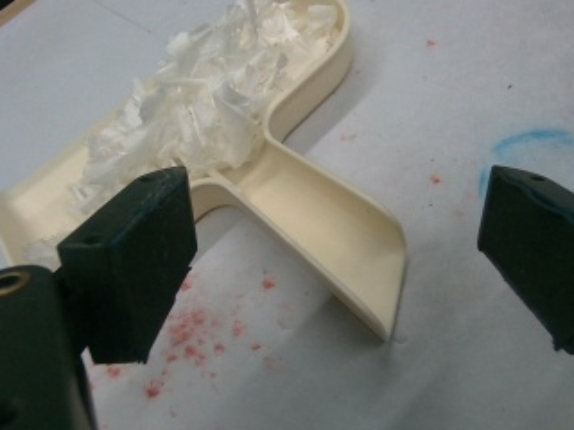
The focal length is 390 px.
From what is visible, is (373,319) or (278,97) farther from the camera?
(278,97)

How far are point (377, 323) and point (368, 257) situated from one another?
0.98 inches

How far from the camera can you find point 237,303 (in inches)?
5.37

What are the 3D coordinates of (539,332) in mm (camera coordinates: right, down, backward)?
(69, 32, -101)

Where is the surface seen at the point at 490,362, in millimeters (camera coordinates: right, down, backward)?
(56, 41, -102)

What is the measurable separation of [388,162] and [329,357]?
0.073 meters

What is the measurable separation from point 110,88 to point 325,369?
19.9 centimetres

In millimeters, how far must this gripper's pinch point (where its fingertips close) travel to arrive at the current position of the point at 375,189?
39

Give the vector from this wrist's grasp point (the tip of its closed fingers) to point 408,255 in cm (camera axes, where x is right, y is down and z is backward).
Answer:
(2.6, 1.8, -1.7)

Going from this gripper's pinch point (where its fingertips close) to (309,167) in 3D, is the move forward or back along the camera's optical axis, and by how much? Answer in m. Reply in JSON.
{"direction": "forward", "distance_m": 0.032}

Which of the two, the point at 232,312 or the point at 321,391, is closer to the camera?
the point at 321,391

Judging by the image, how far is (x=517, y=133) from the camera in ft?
0.432

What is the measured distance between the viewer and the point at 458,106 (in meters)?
0.146

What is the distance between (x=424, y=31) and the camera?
0.171 meters

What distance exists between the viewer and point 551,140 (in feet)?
0.414

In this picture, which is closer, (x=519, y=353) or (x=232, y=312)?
(x=519, y=353)

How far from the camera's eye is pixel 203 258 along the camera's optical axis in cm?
15.0

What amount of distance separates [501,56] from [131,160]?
151 mm

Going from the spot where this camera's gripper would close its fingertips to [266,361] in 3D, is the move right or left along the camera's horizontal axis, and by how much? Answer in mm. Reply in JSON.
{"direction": "left", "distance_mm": 20}

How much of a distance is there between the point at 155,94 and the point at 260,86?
40 mm

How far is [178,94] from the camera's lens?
0.507ft

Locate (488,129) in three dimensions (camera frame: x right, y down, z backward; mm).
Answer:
(74, -31, -136)

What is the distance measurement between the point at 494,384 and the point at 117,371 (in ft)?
0.396

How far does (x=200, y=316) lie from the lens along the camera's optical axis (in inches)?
5.46

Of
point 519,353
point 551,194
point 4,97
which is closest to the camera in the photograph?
point 551,194

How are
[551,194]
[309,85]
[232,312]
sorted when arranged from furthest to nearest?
[309,85]
[232,312]
[551,194]

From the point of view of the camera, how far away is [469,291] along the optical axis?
0.369 feet
